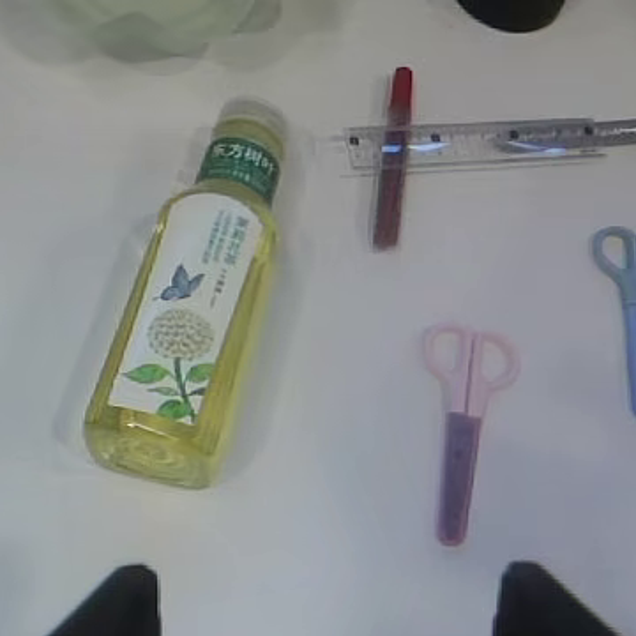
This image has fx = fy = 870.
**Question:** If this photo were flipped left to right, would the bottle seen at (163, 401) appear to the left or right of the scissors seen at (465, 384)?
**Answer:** Right

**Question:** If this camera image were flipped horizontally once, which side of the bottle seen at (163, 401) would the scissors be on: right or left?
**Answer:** Left

